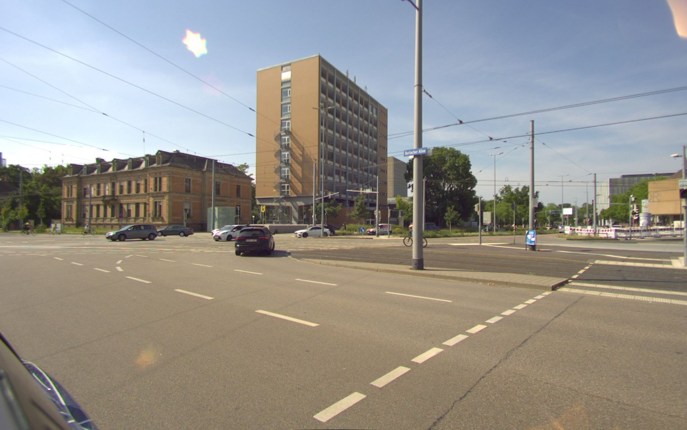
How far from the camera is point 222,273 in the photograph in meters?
11.0

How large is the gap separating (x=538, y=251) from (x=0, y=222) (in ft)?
338

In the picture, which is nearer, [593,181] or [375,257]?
[375,257]

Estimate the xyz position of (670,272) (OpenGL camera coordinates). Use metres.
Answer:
(11.95, -2.03, -12.82)

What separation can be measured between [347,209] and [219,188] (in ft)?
90.1

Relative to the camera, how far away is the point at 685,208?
47083 mm

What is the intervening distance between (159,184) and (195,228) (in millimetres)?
9547

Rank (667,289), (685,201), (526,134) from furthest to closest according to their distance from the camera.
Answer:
(685,201), (526,134), (667,289)

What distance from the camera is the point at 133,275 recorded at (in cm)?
1052

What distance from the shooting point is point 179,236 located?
45440mm

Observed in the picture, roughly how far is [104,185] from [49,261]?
6552 centimetres

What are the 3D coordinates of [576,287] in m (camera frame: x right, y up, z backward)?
(5.93, -1.78, -8.86)

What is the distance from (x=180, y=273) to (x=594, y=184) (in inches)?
1786

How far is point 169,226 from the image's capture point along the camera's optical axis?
59952 millimetres

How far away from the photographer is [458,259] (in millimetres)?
17301

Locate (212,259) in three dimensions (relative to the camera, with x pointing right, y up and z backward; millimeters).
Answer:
(-5852, -2081, -16587)

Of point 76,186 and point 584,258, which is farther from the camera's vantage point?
point 76,186

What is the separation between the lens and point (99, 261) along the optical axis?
1515 centimetres

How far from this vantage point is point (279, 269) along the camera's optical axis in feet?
41.1

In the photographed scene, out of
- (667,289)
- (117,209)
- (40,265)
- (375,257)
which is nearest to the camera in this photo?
(667,289)

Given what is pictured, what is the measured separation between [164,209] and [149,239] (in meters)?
29.5

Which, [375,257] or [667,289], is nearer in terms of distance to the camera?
[667,289]

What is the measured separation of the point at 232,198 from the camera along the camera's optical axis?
72548 mm
